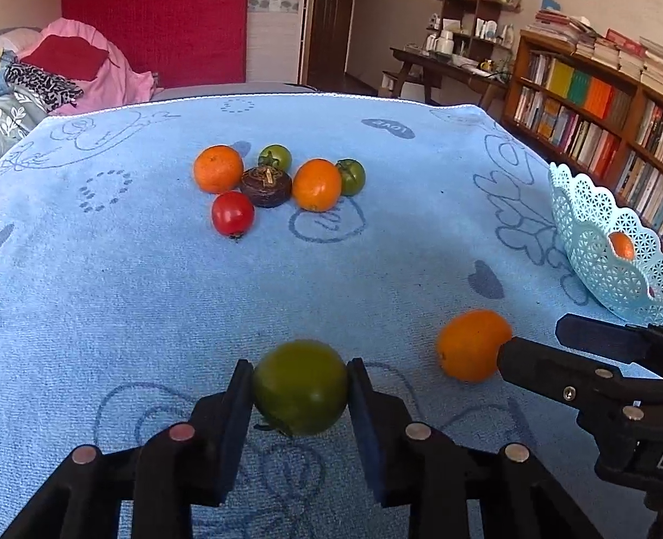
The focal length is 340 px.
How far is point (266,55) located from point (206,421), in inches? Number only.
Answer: 138.8
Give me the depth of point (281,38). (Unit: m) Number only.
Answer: 2.743
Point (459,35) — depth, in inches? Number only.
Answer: 75.8
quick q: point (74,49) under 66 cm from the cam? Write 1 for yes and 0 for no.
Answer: 0
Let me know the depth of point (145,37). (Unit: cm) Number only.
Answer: 207.0
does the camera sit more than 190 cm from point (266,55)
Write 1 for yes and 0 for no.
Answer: 1
